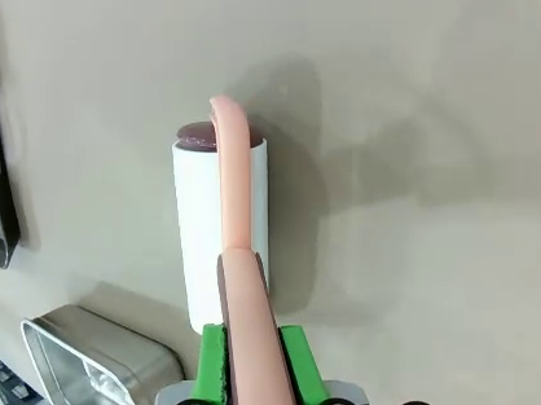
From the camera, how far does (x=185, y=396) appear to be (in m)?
0.123

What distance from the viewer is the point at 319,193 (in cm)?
22.4

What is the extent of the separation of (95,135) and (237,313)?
0.702 ft

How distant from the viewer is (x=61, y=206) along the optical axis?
1.243 ft

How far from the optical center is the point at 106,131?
307mm

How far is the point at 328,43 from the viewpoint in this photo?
19.8 centimetres

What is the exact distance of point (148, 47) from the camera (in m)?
0.260

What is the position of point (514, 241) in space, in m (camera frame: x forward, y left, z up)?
(0.175, -0.100, -0.015)

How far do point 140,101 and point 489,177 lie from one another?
204 mm

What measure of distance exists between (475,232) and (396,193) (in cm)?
3.8

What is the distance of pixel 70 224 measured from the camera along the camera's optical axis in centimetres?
37.8

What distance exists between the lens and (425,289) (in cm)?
20.6

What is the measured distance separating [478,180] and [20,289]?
53.0 centimetres

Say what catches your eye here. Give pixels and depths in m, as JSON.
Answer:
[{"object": "roll", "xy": [205, 227], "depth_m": 0.217}, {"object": "handle", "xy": [247, 343], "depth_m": 0.142}]

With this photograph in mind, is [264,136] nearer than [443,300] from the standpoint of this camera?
No

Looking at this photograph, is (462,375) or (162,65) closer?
(462,375)

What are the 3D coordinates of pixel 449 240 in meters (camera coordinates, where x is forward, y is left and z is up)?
(0.192, -0.077, -0.015)

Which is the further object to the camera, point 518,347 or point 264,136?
point 264,136
